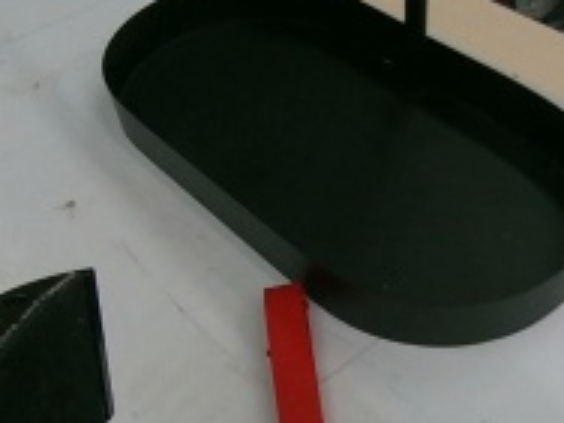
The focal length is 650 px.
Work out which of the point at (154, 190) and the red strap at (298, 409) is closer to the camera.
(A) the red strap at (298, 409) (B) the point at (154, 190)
(A) the red strap at (298, 409)
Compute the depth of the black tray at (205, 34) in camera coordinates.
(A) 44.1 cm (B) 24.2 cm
(A) 44.1 cm
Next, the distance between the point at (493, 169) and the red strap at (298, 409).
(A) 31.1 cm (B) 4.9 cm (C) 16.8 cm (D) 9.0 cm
(C) 16.8 cm
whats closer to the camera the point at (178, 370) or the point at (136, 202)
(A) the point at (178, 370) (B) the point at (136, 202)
(A) the point at (178, 370)
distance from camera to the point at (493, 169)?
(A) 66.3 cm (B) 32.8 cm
(B) 32.8 cm
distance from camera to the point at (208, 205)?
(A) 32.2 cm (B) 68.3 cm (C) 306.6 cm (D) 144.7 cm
(A) 32.2 cm
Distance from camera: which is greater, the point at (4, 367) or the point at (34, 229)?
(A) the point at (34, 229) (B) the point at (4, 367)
(A) the point at (34, 229)
